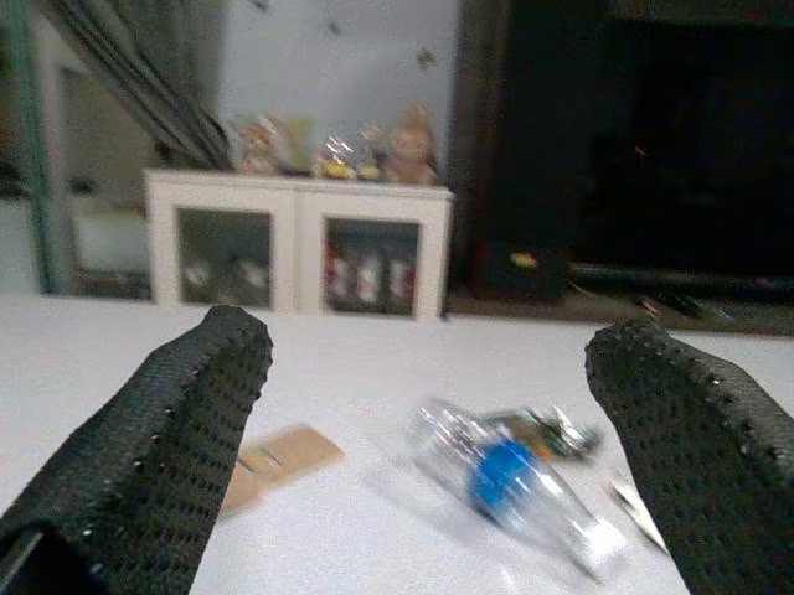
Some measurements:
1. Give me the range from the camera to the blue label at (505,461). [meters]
0.317
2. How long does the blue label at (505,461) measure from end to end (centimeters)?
4.8
